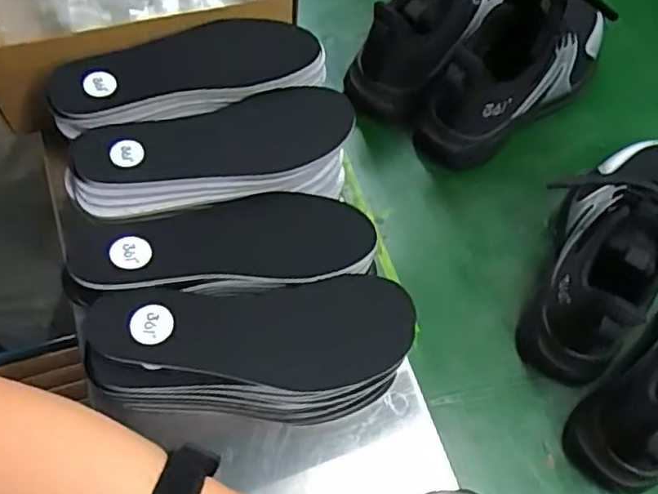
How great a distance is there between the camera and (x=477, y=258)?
558mm

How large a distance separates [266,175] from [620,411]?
0.307 metres

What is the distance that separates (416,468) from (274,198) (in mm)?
227

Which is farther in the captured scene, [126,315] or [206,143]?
[206,143]

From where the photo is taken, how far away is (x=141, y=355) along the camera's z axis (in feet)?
1.304

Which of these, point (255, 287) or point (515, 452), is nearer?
point (255, 287)

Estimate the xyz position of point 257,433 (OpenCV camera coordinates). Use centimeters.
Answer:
(-5.1, 13.6, 44.7)

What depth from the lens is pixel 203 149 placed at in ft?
1.538

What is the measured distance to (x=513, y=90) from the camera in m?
0.558

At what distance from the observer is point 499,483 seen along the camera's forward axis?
1.550 feet

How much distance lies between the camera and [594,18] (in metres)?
0.636

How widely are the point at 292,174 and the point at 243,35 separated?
129 mm

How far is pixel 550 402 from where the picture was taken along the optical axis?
509 mm

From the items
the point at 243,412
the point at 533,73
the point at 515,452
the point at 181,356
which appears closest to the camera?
the point at 181,356

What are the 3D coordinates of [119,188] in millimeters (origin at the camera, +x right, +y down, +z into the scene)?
(-146, -39, 445)

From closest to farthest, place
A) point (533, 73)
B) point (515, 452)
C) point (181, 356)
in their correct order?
point (181, 356), point (515, 452), point (533, 73)

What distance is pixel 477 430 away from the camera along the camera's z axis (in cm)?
49.1

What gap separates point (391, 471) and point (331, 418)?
0.192ft

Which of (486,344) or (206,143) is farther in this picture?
(486,344)

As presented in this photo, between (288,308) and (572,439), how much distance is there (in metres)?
0.257

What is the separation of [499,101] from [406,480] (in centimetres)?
33.1

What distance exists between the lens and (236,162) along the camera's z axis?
1.503 feet

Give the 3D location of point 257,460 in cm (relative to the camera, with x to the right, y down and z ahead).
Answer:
(-5.1, 15.5, 44.5)
